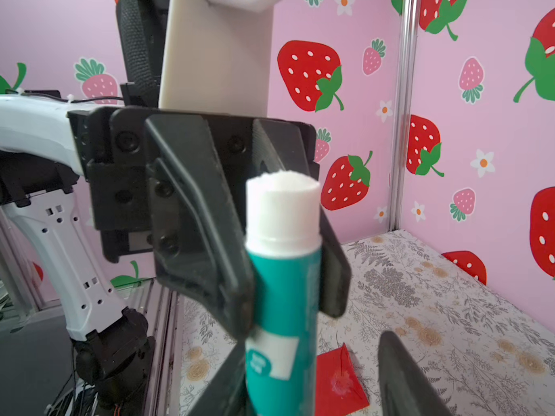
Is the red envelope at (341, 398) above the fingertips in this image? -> No.
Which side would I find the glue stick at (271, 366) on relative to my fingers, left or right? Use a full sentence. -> To bring the tool in line with the glue stick at (271, 366), nudge it left.
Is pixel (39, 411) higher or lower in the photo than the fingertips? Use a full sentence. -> Pixel (39, 411) is lower in the photo.
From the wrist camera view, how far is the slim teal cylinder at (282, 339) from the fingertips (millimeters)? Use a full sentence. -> Measured at the fingertips, my distance to the slim teal cylinder at (282, 339) is 31 millimeters.
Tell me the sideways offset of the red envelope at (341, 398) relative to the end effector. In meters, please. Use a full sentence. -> In the left-right direction, the red envelope at (341, 398) is displaced from the claw by 0.039 meters right.
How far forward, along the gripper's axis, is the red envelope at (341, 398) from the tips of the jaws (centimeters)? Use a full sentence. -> Only counting the approach direction, the red envelope at (341, 398) is forward of the fingertip plane by 20.1 centimeters.
